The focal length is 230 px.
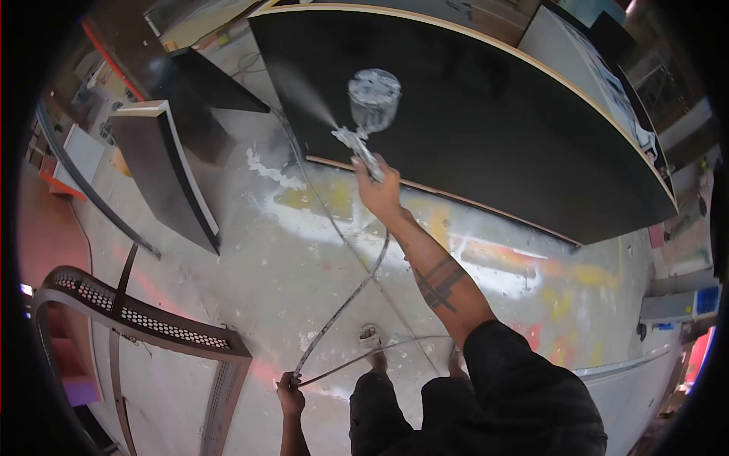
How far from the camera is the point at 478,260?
1199 millimetres

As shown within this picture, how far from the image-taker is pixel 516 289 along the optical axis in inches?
45.81

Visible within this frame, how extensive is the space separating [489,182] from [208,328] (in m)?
2.51

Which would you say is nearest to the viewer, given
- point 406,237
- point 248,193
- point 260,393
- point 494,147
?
point 406,237

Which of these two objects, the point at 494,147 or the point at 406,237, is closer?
the point at 406,237

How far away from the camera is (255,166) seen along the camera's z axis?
1.29m

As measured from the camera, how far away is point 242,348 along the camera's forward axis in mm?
919

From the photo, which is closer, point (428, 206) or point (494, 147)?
point (428, 206)

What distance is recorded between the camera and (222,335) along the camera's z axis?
0.95m

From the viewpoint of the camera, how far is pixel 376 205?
1.399ft

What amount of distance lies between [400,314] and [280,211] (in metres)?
0.86

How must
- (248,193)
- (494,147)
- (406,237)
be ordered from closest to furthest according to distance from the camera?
(406,237) → (248,193) → (494,147)

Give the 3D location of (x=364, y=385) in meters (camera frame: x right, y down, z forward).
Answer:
(-0.031, 0.507, 0.612)

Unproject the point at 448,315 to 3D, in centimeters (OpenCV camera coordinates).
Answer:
(12.8, 15.6, 36.6)

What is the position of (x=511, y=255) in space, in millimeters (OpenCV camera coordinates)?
(817, 184, 1206)

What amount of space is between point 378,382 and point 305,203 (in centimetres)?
96.3

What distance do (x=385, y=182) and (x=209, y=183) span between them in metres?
1.36

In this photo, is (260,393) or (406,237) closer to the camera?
(406,237)

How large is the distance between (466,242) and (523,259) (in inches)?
16.67

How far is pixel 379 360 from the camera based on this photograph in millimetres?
991

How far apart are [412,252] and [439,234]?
872 mm

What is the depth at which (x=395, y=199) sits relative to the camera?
1.391ft

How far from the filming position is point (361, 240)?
3.952 ft
